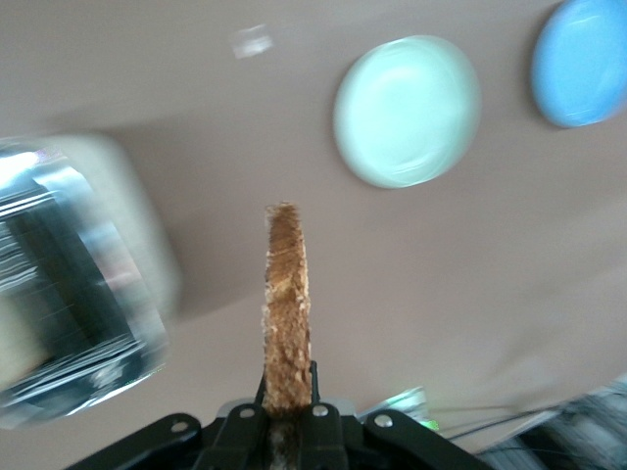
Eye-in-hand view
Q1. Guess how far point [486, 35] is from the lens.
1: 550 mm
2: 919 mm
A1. 1

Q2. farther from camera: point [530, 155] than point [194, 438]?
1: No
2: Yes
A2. 2

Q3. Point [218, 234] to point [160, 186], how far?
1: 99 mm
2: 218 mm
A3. 1

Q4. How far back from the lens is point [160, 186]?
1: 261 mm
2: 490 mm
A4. 2

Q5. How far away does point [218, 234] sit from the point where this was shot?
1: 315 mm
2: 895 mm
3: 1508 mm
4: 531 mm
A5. 4

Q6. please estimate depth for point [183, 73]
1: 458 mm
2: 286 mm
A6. 1

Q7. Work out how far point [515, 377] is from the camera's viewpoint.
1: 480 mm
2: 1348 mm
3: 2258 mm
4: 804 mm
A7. 4

